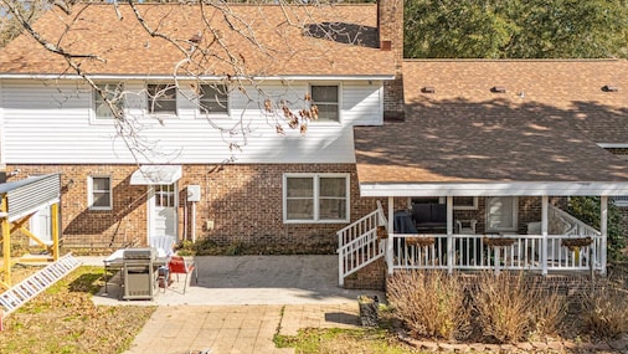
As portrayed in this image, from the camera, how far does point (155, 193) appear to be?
16.0 metres

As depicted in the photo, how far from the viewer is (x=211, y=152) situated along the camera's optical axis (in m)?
15.7

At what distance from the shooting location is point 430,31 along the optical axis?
2503 cm

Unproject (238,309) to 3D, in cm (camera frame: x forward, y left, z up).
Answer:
(1123, 144, -255)

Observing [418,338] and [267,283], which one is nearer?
[418,338]

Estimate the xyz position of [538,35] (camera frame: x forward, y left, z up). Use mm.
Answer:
(24734, -9800, 6189)

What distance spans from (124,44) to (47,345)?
30.6 ft

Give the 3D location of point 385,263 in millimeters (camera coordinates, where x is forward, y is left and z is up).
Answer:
(12243, -1518, -1844)

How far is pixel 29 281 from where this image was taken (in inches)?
468

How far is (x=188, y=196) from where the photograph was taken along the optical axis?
1564 cm

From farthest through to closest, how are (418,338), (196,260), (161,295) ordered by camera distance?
(196,260)
(161,295)
(418,338)

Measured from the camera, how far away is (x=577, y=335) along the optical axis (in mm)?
9437

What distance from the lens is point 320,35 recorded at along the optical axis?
17289 mm

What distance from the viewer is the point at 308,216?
15.9 metres

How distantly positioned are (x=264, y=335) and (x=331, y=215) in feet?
20.9

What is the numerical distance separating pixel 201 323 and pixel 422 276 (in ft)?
13.3

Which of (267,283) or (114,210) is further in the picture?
(114,210)

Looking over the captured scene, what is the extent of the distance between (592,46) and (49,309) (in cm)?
2308

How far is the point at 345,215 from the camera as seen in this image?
1586cm

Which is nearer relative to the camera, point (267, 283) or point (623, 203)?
point (267, 283)

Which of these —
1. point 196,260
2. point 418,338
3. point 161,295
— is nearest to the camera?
point 418,338

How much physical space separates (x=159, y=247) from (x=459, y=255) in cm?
710

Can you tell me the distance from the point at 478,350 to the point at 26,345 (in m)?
7.20
